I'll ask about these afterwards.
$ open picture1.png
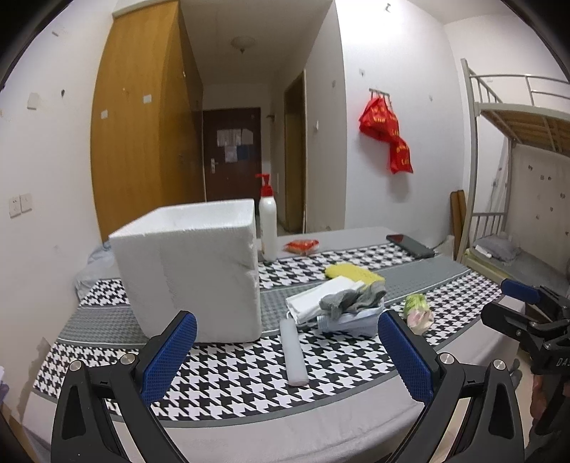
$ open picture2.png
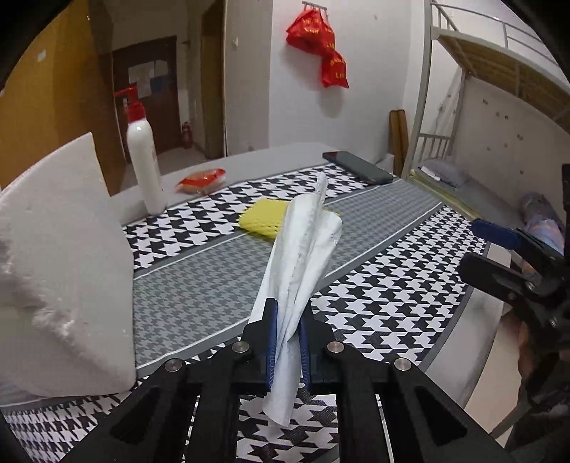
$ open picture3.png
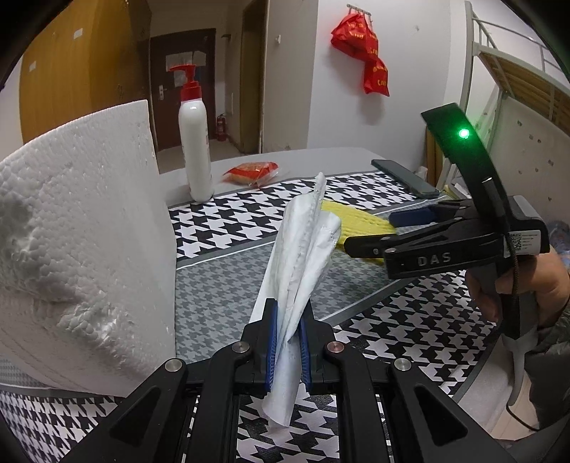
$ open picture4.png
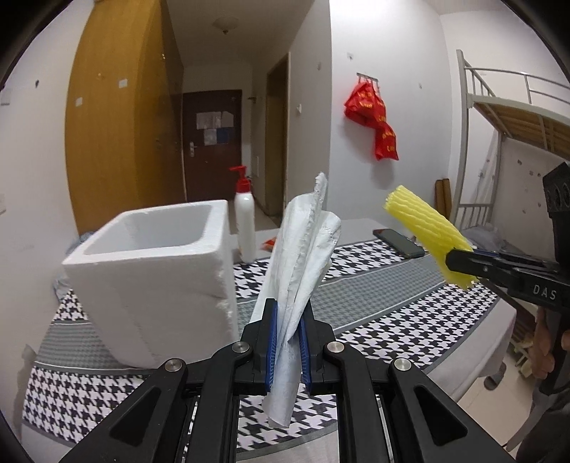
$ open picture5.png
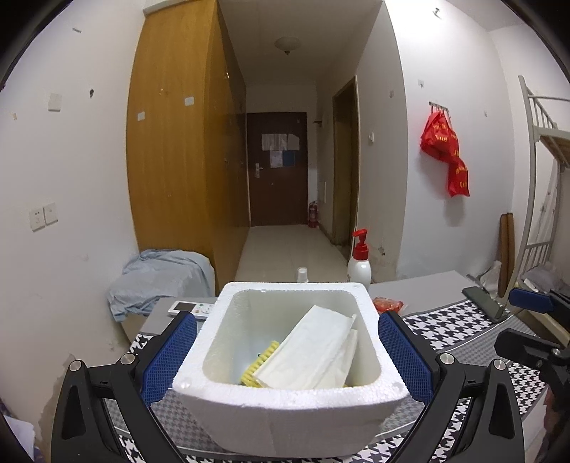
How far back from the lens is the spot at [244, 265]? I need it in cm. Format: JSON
{"estimate_cm": 243.5}

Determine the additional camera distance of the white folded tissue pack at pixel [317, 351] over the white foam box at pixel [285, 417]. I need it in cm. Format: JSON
{"estimate_cm": 8.8}

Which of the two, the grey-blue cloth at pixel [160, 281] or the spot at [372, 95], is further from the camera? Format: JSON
{"estimate": "spot at [372, 95]"}

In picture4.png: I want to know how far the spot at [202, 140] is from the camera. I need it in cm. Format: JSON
{"estimate_cm": 323.0}

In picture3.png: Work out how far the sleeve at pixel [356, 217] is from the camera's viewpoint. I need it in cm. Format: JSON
{"estimate_cm": 24.6}

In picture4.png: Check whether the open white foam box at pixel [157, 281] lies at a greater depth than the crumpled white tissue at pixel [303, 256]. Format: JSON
{"estimate": true}

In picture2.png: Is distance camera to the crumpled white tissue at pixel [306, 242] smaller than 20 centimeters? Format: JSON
{"estimate": true}

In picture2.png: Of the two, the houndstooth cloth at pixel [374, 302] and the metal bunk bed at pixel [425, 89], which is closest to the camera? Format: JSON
{"estimate": "houndstooth cloth"}

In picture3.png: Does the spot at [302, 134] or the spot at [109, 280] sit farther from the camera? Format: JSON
{"estimate": "spot at [302, 134]"}

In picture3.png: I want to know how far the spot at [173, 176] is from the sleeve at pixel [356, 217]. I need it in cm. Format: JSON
{"estimate_cm": 34.0}

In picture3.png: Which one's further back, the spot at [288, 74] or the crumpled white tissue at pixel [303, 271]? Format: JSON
{"estimate": "spot at [288, 74]"}

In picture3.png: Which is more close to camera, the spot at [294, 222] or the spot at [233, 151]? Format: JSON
{"estimate": "spot at [294, 222]"}

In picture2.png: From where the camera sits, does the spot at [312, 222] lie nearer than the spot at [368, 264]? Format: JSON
{"estimate": true}

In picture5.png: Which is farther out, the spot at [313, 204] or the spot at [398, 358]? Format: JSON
{"estimate": "spot at [313, 204]"}

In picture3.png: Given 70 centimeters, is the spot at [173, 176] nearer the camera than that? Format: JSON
{"estimate": true}

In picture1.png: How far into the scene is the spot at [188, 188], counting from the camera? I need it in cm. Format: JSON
{"estimate_cm": 223.0}

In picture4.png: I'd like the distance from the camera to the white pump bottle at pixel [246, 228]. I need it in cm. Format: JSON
{"estimate_cm": 42.5}

